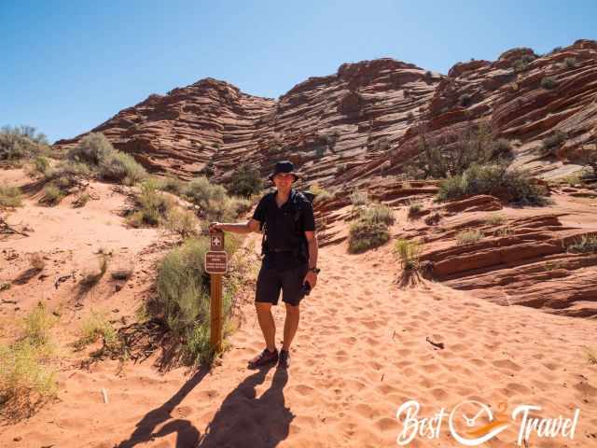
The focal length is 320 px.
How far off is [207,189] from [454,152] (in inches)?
489

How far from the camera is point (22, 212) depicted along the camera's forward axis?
23.8ft

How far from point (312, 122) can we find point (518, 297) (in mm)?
35810

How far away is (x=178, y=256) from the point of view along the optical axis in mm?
4766

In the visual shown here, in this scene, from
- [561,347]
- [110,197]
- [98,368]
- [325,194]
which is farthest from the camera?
[325,194]

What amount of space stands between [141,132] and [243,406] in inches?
1665

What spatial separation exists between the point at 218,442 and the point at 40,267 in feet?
13.9

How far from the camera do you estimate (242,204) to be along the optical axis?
16.4 m

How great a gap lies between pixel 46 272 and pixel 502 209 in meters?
9.70

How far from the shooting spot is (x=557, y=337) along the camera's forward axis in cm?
410

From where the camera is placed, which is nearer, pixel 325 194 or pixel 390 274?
pixel 390 274

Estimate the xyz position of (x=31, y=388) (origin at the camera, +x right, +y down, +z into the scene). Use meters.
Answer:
(-2.30, 1.41, 2.71)

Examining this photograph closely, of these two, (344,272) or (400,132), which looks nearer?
(344,272)

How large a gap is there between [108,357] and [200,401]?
1.31 m

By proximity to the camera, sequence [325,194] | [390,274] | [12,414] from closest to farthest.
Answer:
[12,414] < [390,274] < [325,194]

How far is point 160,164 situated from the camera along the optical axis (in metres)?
33.8

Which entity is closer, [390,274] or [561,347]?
[561,347]

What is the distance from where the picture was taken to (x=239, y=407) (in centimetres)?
269

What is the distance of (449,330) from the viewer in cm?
436

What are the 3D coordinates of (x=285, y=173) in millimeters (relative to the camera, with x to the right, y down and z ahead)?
(-123, -495, 3074)

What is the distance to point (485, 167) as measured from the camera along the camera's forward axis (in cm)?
1000

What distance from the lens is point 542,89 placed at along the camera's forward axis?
65.7ft

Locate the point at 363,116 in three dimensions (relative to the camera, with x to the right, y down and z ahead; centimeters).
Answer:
(725, -1204, 3528)
